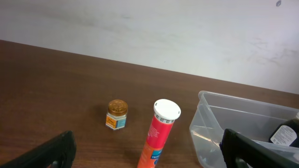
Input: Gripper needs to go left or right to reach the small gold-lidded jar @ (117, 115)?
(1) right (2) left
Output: (2)
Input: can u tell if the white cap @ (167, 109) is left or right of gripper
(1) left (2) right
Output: (2)
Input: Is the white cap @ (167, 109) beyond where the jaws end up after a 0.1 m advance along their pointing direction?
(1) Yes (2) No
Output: (2)
